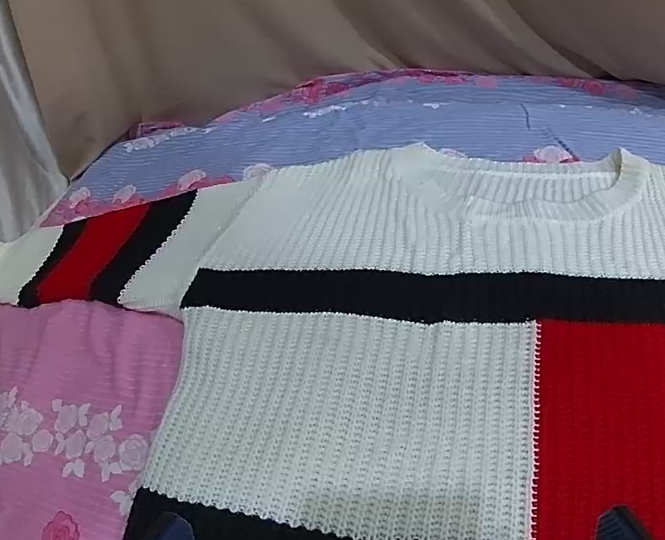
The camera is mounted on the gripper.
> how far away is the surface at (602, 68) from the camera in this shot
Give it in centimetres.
56.5 cm
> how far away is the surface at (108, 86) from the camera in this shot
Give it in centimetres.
67.9 cm
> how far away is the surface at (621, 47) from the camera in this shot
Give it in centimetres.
51.5 cm
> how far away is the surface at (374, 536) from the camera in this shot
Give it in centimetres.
22.7 cm
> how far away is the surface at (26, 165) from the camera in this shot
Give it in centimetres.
63.1 cm
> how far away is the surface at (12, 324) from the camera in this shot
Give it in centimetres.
46.1 cm
